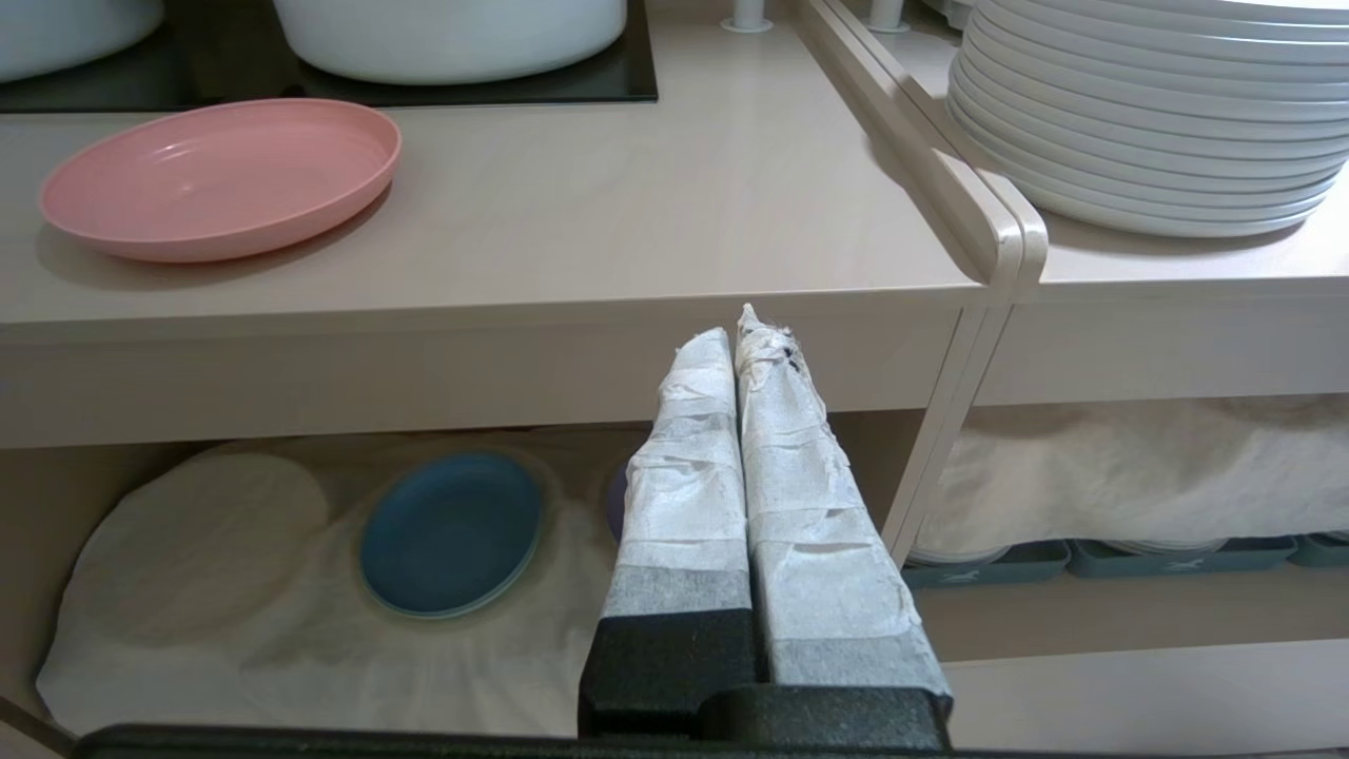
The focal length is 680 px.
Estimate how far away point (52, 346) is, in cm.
34.5
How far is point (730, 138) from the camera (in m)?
0.50
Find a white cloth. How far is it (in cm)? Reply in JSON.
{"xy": [1135, 470], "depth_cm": 65.8}
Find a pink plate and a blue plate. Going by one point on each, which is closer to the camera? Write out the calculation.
Pink plate: at (222, 180), depth: about 43.9 cm
Blue plate: at (456, 520), depth: about 75.0 cm
Compare the depths: 43.9 < 75.0
Closer: pink plate
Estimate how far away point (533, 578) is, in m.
0.69
